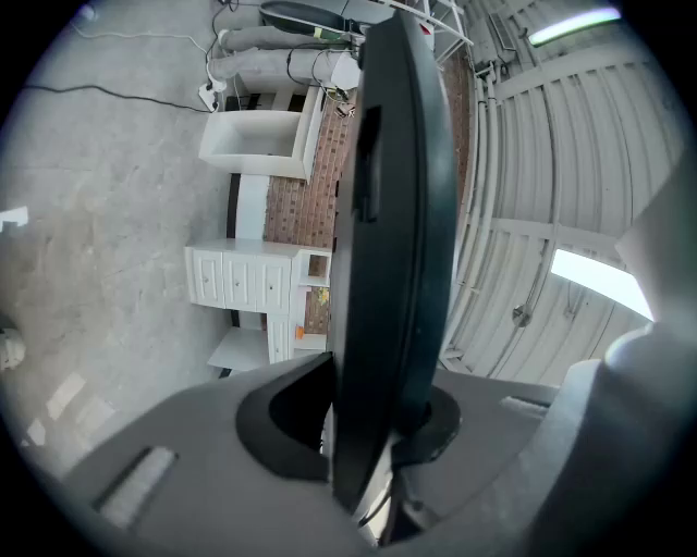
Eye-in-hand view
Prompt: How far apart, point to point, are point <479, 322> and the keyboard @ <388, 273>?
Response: About 2498 mm

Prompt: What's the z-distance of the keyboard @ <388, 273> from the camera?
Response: About 49 mm

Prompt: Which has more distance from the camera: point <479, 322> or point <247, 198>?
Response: Point <479, 322>

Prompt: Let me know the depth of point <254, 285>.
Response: About 946 mm

